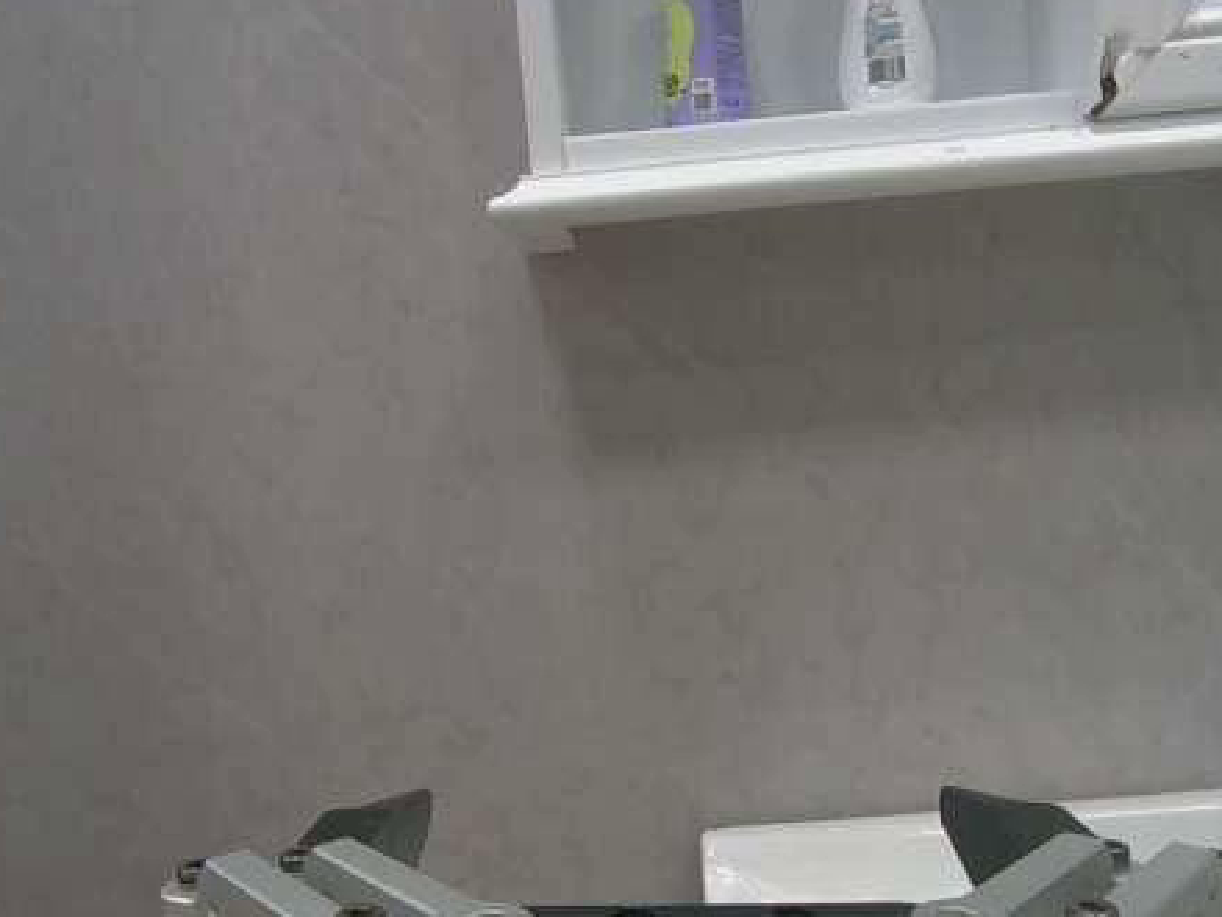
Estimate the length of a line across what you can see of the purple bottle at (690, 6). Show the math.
Actual span: about 4.0 cm
Opposite edges: (663, 8), (741, 4)
Apparent span = sqrt((741 - 663)^2 + (8 - 4)^2) = 78 px
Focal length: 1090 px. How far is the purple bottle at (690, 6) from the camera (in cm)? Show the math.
Depth = focal length * actual span / apparent span = 1090 * 4.0 / 78 = 55.9 cm
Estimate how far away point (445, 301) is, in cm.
65.5
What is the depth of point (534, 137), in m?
0.542
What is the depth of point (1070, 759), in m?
0.683
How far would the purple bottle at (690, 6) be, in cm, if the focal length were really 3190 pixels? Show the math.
Depth = focal length * actual span / apparent span = 3190 * 4.0 / 78 = 163.6 cm
